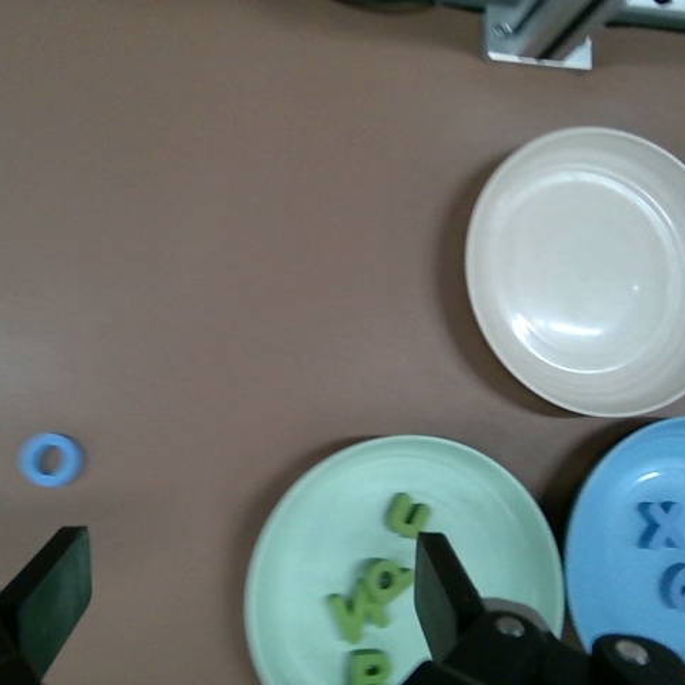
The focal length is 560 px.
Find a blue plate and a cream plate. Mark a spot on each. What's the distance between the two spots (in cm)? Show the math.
Blue plate: at (652, 535), depth ≈ 37.4 cm
Cream plate: at (602, 263), depth ≈ 39.3 cm
Difference in the image plane ≈ 19.0 cm
Depth difference = 39.3 - 37.4 = 1.9 cm
Distance = sqrt(difference in the image plane^2 + depth difference^2) = sqrt(19.0^2 + 1.9^2) = 19.1 cm
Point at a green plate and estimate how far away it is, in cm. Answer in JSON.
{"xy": [327, 528], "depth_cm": 35.3}
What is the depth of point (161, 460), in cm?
35.1
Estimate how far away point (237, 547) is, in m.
0.352
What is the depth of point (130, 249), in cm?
36.0
